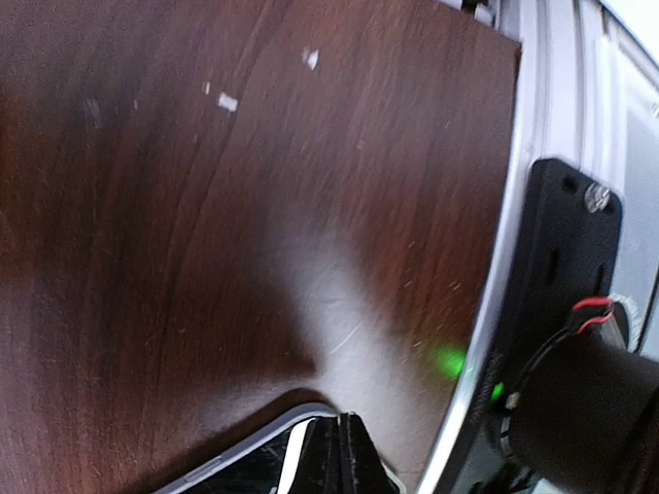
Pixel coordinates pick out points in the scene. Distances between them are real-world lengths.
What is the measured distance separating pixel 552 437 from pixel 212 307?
119mm

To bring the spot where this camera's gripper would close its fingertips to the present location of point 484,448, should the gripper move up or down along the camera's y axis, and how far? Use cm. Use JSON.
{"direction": "down", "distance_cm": 3.5}

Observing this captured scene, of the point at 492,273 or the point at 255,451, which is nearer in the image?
the point at 255,451

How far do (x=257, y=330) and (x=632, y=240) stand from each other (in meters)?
0.202

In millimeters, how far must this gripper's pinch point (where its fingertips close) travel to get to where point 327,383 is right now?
21

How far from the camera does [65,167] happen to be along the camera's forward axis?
0.083 meters

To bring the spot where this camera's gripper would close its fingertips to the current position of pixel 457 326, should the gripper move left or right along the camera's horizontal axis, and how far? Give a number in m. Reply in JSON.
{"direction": "right", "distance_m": 0.044}

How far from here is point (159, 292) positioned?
0.095 metres

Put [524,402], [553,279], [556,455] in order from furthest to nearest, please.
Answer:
1. [553,279]
2. [524,402]
3. [556,455]

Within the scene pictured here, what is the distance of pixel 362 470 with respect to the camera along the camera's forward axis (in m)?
0.064

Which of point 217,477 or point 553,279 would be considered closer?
point 217,477

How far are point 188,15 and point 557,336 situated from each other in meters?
0.177

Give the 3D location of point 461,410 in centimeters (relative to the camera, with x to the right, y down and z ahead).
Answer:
(5.3, 6.9, 12.9)

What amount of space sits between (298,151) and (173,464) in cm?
11.7

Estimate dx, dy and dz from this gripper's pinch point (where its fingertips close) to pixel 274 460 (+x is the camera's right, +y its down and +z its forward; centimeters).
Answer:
(-2.2, 1.9, 1.1)

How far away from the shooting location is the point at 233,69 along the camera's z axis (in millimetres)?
94

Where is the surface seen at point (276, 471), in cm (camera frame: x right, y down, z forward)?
(-2.0, 7.9, 10.3)

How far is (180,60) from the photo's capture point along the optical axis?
90mm

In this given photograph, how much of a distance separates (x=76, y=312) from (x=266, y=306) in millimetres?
62

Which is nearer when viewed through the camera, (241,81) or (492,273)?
(241,81)

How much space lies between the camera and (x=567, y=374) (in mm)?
98

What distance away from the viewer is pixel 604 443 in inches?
2.76

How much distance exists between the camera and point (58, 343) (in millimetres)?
86

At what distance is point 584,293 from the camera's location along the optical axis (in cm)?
13.4

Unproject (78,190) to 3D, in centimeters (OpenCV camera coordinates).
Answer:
(-7.7, -1.6, 8.5)

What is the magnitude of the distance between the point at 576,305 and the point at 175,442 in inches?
6.87

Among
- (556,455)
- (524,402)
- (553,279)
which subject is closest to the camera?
(556,455)
